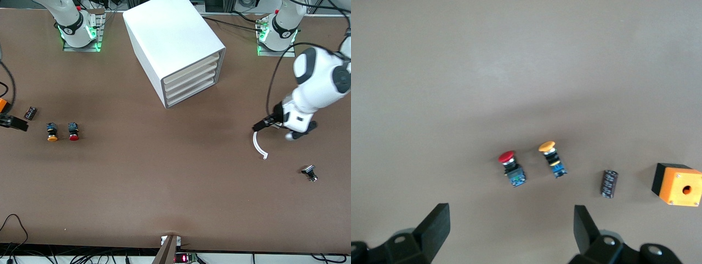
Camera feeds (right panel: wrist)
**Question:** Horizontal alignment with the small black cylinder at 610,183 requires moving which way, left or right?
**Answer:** right

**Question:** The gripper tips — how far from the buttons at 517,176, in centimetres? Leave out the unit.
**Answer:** 32.5

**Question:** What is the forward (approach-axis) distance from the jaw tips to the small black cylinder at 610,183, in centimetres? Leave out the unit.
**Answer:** 32.0

